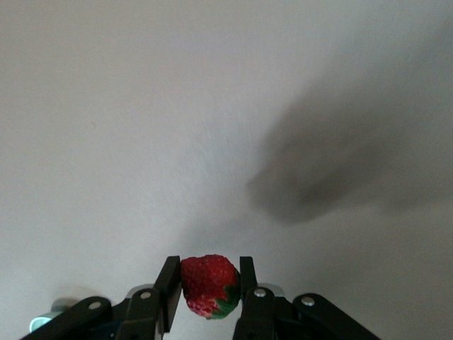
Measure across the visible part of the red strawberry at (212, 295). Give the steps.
Physical size: about 3.3 cm
Edges: (207, 255), (215, 319)
Size in the image = sqrt((215 - 207)^2 + (319 - 255)^2) = 64 px
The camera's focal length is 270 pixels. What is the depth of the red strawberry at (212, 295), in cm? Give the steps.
Distance = focal length * physical size / size in the image = 270 * 3.3 / 64 = 13.9 cm
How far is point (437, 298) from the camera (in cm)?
17.5
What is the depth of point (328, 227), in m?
0.184
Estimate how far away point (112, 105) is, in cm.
20.6
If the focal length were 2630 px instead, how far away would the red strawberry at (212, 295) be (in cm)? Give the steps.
Distance = focal length * physical size / size in the image = 2630 * 3.3 / 64 = 135.6 cm
